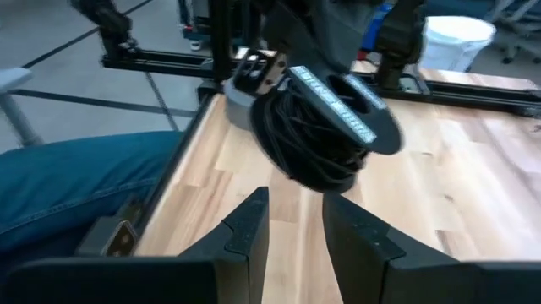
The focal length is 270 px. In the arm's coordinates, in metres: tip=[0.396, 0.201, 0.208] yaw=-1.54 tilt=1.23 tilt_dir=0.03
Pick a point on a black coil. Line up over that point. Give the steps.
Black coil: pixel (316, 154)
Going straight down, the gripper lands: below the image
Error right in the image ~ 0.007 m
Error up in the image ~ 0.015 m
Image right, in the arm's axes = (cos(yaw), sin(yaw)) = (cos(-1.54), sin(-1.54)) = (0.031, -1.000)
Image up, in the arm's axes = (-sin(yaw), cos(yaw)) = (1.000, 0.031)
Move = error right * image right + error up * image up = 0.007 * (0.031, -1.000) + 0.015 * (1.000, 0.031) = (0.015, -0.007) m
Goal = tip + move = (0.396, 0.201) + (0.015, -0.007) = (0.411, 0.194) m
Length of the move = sqrt(0.015**2 + (-0.007)**2) = 0.017 m
Lined up already (within 0.02 m)? 0.017 < 0.02, so yes
